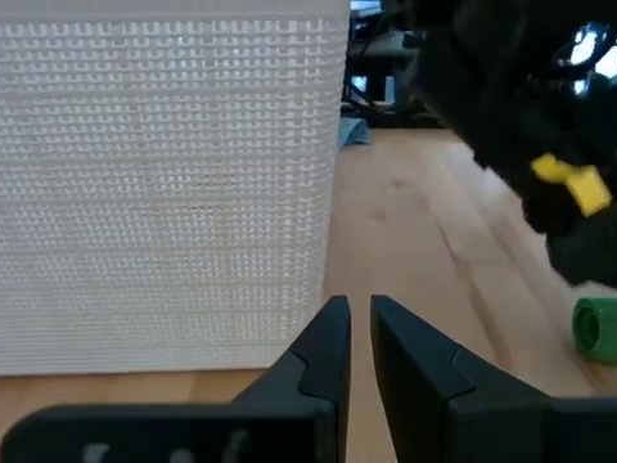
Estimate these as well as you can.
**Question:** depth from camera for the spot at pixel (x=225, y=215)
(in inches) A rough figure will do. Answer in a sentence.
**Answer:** Looking through the camera, the spot at pixel (x=225, y=215) is about 7 in away.

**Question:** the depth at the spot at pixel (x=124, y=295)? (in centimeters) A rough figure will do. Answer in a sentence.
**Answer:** Measured from the camera, the spot at pixel (x=124, y=295) is 21 cm away.

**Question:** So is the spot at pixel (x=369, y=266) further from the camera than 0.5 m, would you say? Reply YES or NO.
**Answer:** NO

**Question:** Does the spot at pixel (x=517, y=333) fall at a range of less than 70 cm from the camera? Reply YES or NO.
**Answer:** YES

